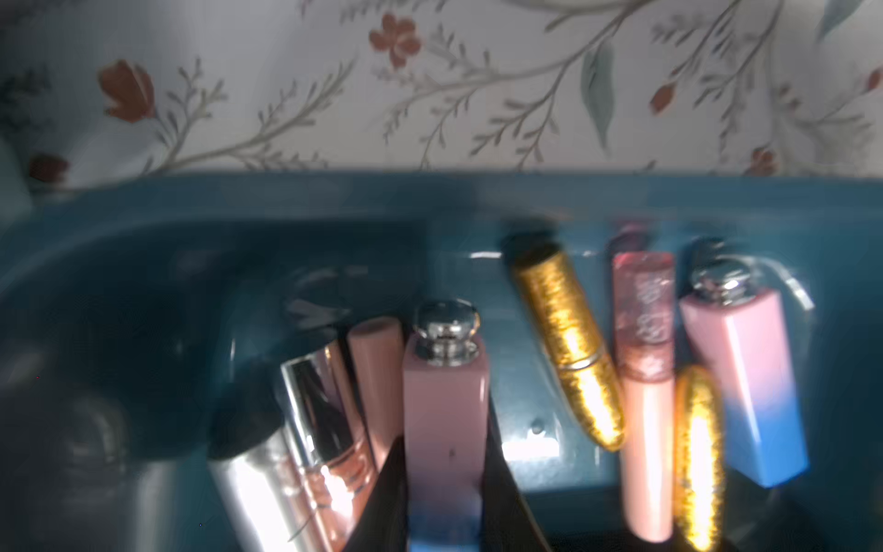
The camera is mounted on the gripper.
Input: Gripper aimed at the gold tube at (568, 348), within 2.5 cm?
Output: No
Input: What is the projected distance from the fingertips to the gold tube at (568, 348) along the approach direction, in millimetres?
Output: About 15 mm
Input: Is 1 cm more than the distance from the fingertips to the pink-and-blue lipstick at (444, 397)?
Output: No
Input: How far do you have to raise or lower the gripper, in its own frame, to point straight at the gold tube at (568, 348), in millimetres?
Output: Up: 25 mm
